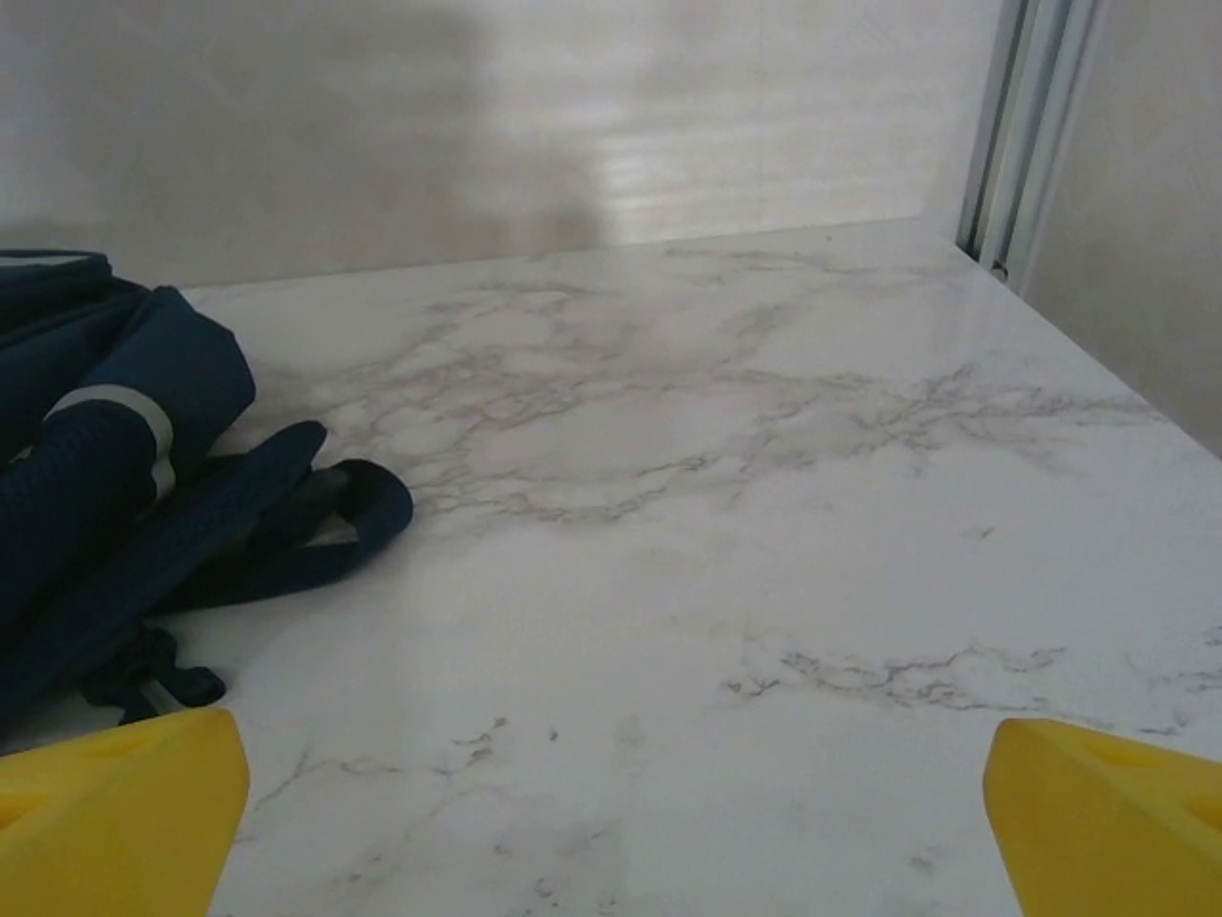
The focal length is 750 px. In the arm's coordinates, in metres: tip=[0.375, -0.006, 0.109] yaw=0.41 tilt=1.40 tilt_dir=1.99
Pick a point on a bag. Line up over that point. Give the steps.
Bag: at (128, 526)
Where the gripper would land: below the image
Gap right in the image ≈ -0.160 m
Gap up in the image ≈ 0.127 m
Image right, in the arm's axes = (cos(yaw), sin(yaw)) = (cos(0.41), sin(0.41)) = (0.917, 0.399)
Image up, in the arm's axes = (-sin(yaw), cos(yaw)) = (-0.399, 0.917)
Move = gap right * image right + gap up * image up = -0.160 * (0.917, 0.399) + 0.127 * (-0.399, 0.917) = (-0.197, 0.053) m
Target = tip + move = (0.375, -0.006) + (-0.197, 0.053) = (0.178, 0.047) m
Length of the move = sqrt((-0.197)^2 + 0.053^2) = 0.204 m
Lined up already (within 0.02 m)? 0.204 >= 0.02, so no
